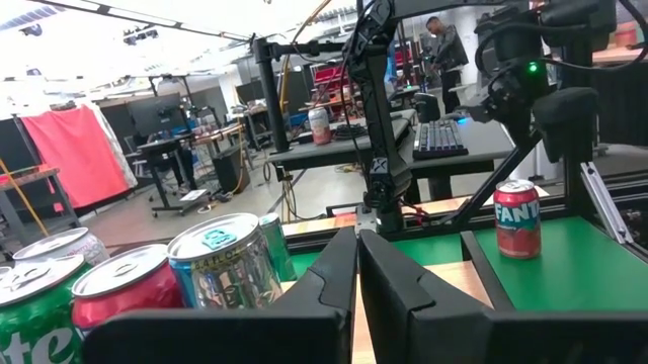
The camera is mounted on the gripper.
<question>How much is the distance from the spot at pixel (125, 180) to the spot at pixel (30, 94)?
A) 5.0 ft
B) 3.4 ft</question>
<answer>A</answer>
<question>How much is the distance from the spot at pixel (228, 164) to the spot at pixel (248, 20)?
A) 6.7 ft
B) 14.6 ft</question>
<answer>A</answer>
<question>How much is the distance from the spot at pixel (281, 158) to the spot at pixel (442, 130)?
A) 3.1 ft
B) 2.0 ft</question>
<answer>B</answer>
<question>i need the depth for the spot at pixel (228, 164)
A) 25.3 ft
B) 8.4 ft
C) 14.6 ft</question>
<answer>C</answer>
<question>Which is farther out, the spot at pixel (30, 94) or the spot at pixel (125, 180)?
A) the spot at pixel (30, 94)
B) the spot at pixel (125, 180)</question>
<answer>B</answer>
<question>distance from camera to the spot at pixel (248, 20)?
A) 15.0 ft
B) 31.6 ft</question>
<answer>A</answer>
<question>Is the spot at pixel (294, 292) further away from the camera than the spot at pixel (442, 130)?
A) Yes
B) No</question>
<answer>B</answer>
<question>distance from camera to the spot at pixel (281, 158)?
A) 0.8 ft
B) 0.4 ft
C) 3.8 ft
D) 1.8 ft</question>
<answer>C</answer>
